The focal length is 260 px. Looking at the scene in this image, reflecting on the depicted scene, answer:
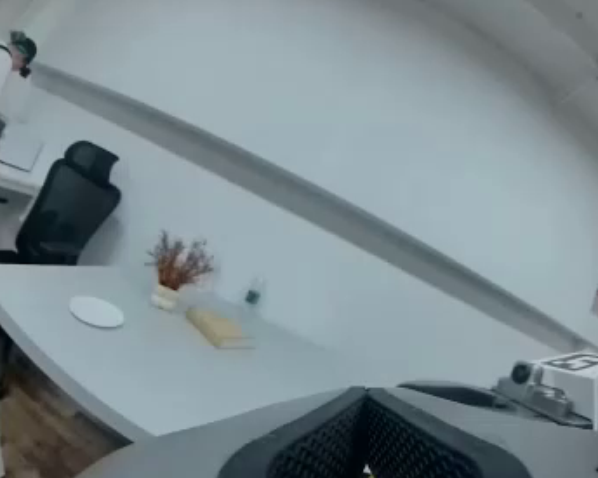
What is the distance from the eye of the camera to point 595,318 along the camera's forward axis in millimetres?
1051

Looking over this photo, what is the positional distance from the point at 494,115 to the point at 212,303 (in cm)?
188.9

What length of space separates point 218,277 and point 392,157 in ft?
3.577

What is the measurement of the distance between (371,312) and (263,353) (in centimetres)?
65.2

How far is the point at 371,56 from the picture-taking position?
131.7 centimetres

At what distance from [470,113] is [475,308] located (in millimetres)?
1163

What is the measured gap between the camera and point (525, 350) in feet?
3.964

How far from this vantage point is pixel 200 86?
4.449 ft

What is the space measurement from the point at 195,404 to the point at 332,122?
1285 mm

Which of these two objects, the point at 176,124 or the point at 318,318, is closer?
the point at 318,318

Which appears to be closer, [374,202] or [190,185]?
[374,202]

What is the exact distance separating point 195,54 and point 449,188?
1.621 meters

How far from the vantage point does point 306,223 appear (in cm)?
138.7

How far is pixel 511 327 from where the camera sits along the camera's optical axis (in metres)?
1.235

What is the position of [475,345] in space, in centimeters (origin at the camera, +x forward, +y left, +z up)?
(124.4, -102.4, -62.9)

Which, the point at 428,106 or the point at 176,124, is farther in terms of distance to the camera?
the point at 176,124

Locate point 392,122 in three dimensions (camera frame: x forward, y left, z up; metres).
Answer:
(1.268, -0.465, 0.624)

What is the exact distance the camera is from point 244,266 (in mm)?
1387

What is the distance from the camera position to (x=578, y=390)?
97 mm

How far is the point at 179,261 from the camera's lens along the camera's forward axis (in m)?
0.911

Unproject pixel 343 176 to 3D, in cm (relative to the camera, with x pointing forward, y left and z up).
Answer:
(125.0, -20.8, 30.6)
